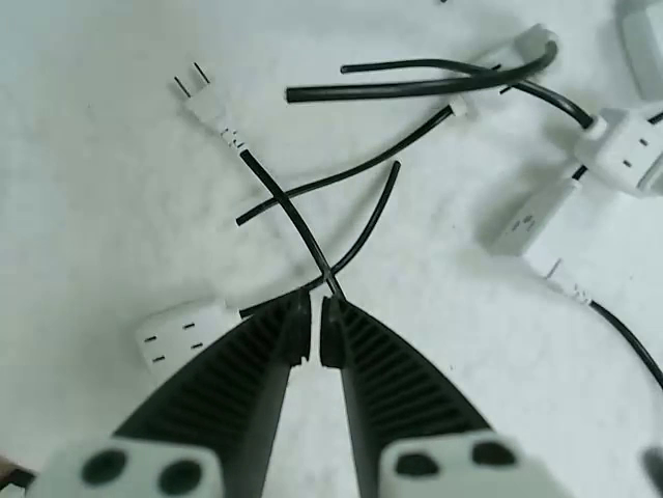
Is the white outlet socket seen at column 177, row 339 less than 50 centimetres away from where the picture was taken?
Answer:
yes
depth of the white two-prong plug seen at column 207, row 95
Answer:
Roughly 26.2 centimetres.
Estimate depth: the point at column 499, row 281.
Answer:
Its depth is about 26.7 centimetres.
